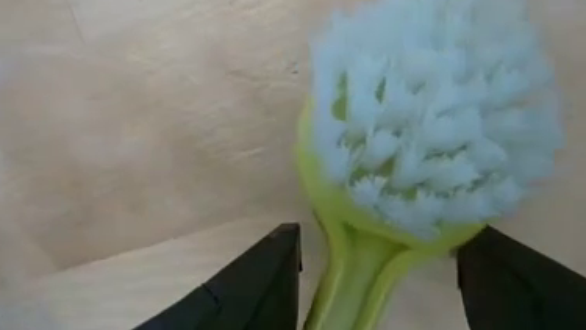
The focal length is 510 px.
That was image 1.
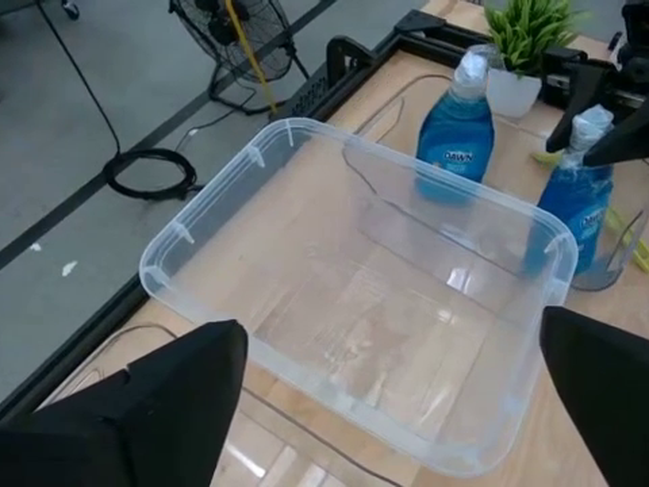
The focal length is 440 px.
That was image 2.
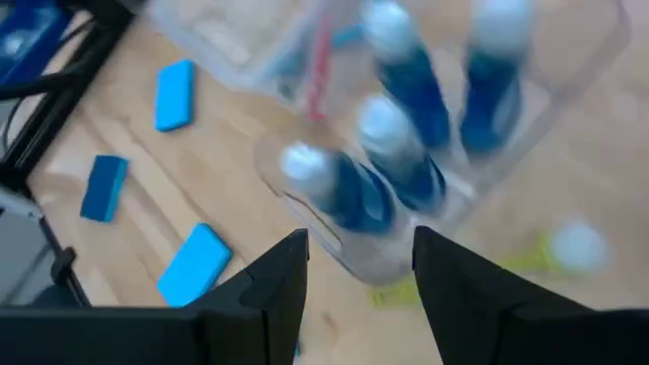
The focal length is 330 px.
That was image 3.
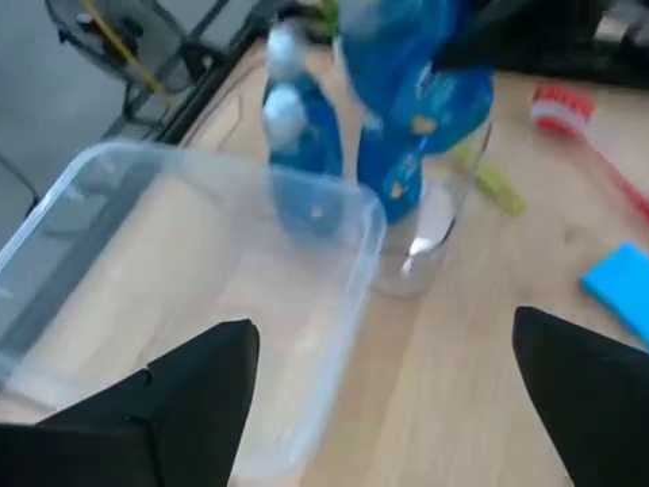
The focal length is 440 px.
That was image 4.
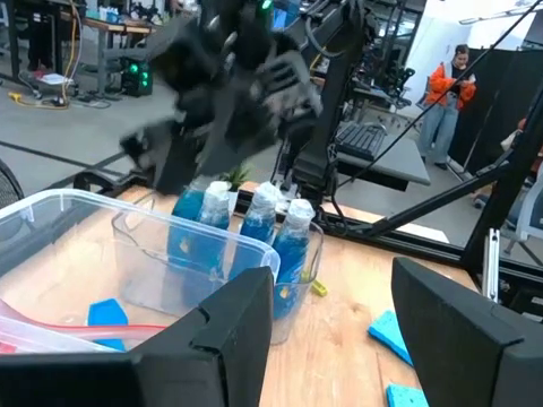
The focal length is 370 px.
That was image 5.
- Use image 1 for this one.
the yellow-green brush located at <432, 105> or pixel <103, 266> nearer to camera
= yellow-green brush located at <432, 105>
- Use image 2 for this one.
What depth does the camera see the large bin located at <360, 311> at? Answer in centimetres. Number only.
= 42.5
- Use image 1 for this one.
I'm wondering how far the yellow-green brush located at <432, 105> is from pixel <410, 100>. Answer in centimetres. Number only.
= 0.4
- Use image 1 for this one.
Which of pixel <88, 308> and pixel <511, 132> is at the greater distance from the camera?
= pixel <88, 308>
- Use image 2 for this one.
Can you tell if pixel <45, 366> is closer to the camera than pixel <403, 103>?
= yes
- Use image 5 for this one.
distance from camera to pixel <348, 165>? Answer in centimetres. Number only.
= 108.8
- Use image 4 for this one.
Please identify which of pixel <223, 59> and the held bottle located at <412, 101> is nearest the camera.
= held bottle located at <412, 101>
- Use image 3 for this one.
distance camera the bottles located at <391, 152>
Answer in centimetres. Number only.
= 20.5
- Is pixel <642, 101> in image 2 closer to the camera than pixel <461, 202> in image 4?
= yes
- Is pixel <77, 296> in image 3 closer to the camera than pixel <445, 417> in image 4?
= no
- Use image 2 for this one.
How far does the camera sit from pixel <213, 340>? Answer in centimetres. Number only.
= 9.0
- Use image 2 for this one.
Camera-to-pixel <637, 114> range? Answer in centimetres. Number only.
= 30.3
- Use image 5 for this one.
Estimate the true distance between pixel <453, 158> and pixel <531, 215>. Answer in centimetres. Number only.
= 306.5
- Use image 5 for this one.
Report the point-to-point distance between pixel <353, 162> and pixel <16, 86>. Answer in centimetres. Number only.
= 496.0
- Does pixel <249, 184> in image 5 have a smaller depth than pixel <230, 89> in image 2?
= yes
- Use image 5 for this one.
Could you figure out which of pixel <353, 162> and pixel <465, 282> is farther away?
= pixel <353, 162>
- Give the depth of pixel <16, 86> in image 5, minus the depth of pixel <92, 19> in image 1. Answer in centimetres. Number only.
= 445.1
